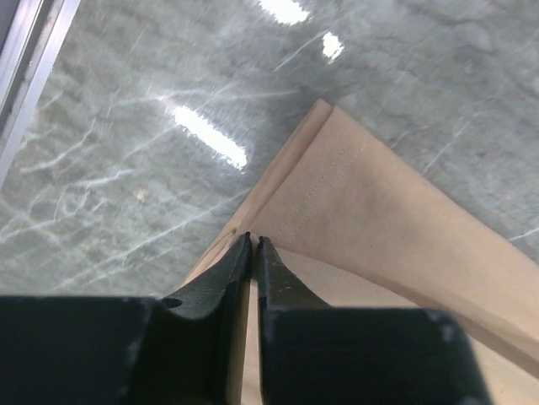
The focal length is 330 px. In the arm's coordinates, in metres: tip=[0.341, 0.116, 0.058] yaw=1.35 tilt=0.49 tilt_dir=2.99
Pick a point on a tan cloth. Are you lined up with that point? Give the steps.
Tan cloth: pixel (364, 229)
Going straight down, the gripper lands at: (261, 207)
Gap right in the picture ≈ 0.059 m
Gap up in the picture ≈ -0.012 m
Picture right, in the arm's axes = (cos(yaw), sin(yaw)) = (cos(1.35), sin(1.35)) = (0.219, 0.976)
Picture up, in the arm's axes = (-sin(yaw), cos(yaw)) = (-0.976, 0.219)
Move = gap right · picture right + gap up · picture up = 0.059 · (0.219, 0.976) + (-0.012) · (-0.976, 0.219) = (0.025, 0.055) m
New position = tip + move = (0.341, 0.116) + (0.025, 0.055) = (0.366, 0.171) m
Distance to move = √(0.025² + 0.055²) = 0.060 m
Lined up (within 0.02 m)? 0.060 ≥ 0.02, so no
